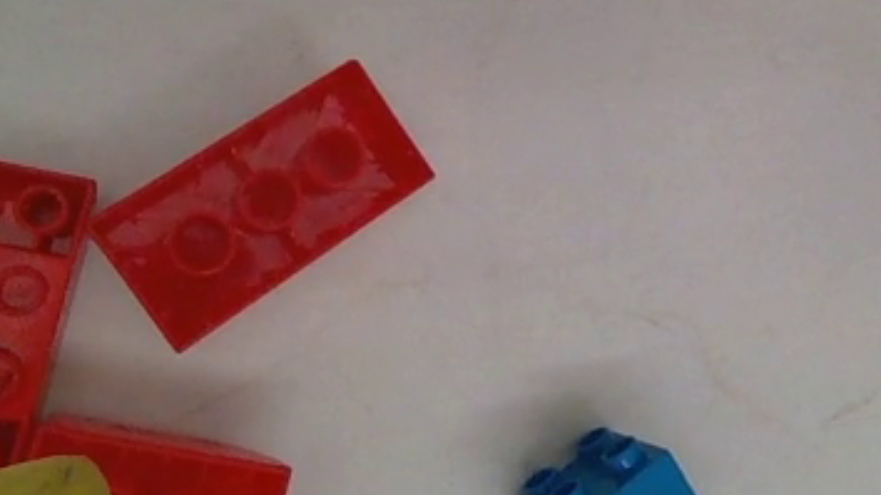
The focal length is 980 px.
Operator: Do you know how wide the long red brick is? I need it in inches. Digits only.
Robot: 1.2
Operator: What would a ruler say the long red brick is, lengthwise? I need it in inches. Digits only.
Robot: 2.5
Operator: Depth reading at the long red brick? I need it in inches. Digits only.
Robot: 8.0
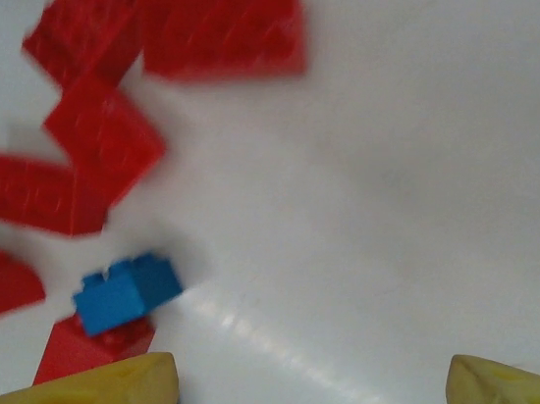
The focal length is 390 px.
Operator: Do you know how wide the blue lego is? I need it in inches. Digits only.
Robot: 1.0
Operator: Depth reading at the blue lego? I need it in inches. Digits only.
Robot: 6.2
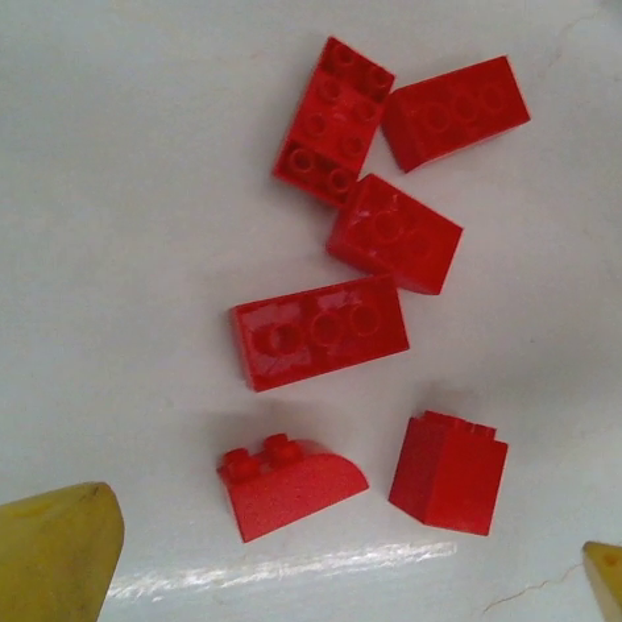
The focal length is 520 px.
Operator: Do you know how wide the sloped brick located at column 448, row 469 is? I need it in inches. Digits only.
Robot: 1.7
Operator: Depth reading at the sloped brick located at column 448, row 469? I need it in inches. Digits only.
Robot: 8.0
